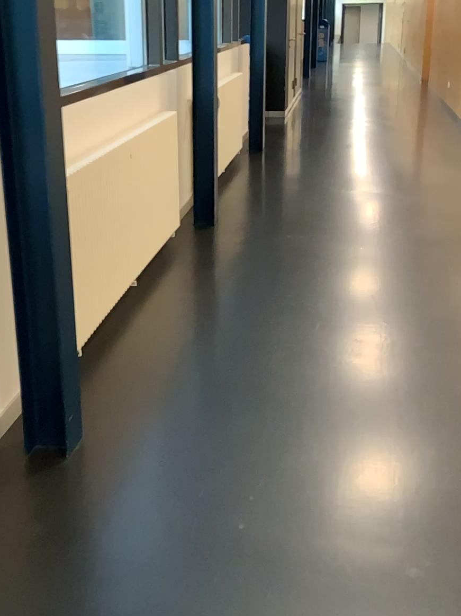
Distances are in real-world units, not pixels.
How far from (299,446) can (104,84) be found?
2.13 m

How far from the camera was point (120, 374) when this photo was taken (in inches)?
139

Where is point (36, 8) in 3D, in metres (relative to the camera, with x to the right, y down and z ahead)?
(-0.58, -0.89, 2.46)

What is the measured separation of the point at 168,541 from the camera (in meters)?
2.43

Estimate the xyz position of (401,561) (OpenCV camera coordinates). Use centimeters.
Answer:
(47, 69, 237)

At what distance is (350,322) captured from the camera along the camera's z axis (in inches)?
159

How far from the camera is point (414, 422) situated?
10.2 feet

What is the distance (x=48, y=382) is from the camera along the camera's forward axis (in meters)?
2.80

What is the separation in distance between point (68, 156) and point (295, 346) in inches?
51.7

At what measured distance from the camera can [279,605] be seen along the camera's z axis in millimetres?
2186

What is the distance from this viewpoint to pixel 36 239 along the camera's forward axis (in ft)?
8.73

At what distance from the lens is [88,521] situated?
253 cm

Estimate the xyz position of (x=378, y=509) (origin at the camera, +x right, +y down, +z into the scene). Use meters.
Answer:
(0.45, 0.61, 2.59)

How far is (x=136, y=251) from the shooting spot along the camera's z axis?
15.2 feet
